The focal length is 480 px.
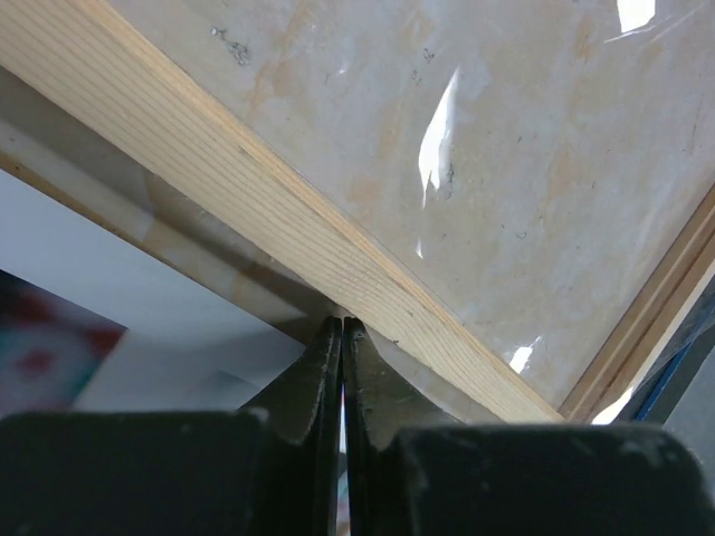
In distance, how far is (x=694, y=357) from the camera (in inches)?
14.76

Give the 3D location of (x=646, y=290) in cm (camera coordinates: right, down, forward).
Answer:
(16.7, 1.3, 28.2)

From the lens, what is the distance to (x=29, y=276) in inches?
3.70

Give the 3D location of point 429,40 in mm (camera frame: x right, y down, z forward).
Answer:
(20, -64, 136)

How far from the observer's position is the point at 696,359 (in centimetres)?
37.9

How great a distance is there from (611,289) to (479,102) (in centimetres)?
15.7

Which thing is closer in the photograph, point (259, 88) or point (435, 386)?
point (259, 88)

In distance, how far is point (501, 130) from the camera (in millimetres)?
166

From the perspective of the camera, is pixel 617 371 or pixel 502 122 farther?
pixel 617 371

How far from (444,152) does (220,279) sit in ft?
0.265

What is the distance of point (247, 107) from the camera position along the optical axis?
0.370 feet

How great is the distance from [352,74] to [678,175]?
0.216 metres

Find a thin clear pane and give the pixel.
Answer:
(531, 145)

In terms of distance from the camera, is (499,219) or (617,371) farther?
(617,371)

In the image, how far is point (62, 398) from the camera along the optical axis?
106 mm

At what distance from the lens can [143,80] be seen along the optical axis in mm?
81

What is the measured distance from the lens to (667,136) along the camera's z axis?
0.774 feet

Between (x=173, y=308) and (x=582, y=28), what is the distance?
0.166 meters
